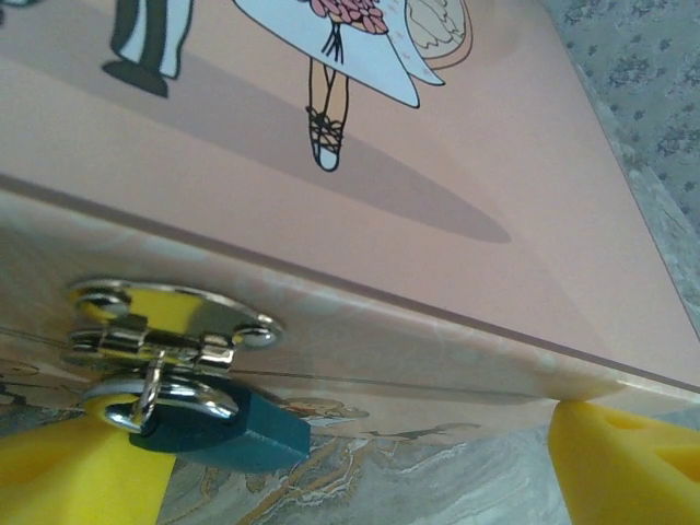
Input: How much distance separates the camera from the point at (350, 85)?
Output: 7.3 cm or so.
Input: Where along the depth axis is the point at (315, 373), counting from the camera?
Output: I'd estimate 7.3 cm.
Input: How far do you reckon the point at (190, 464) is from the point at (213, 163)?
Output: 8.9 cm
